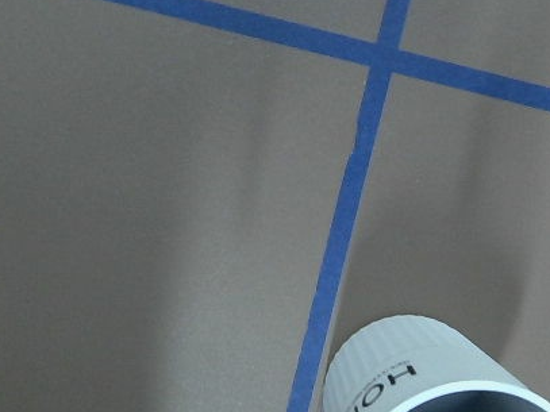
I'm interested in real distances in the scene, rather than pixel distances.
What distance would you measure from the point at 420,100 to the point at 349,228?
65mm

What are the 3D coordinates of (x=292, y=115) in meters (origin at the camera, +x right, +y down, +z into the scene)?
(0.008, -0.039, 0.274)

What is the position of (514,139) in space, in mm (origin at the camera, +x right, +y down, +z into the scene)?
(107, -30, 277)

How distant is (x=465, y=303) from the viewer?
0.928 ft

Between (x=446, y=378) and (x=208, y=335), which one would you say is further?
(x=208, y=335)

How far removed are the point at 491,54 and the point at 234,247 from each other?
142 millimetres

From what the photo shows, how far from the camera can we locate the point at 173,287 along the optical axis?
0.918 ft

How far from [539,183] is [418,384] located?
5.11 inches

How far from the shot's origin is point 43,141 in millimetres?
273

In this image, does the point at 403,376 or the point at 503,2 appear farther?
the point at 503,2

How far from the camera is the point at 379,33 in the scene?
0.27 metres

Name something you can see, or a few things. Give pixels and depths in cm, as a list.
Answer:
- tape crossing [383, 50]: 27.3 cm

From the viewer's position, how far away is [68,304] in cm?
27.9

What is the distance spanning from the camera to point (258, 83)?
0.896ft

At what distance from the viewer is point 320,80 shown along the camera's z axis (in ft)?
0.90

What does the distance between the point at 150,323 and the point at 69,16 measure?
135mm

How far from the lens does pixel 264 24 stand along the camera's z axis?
271 millimetres
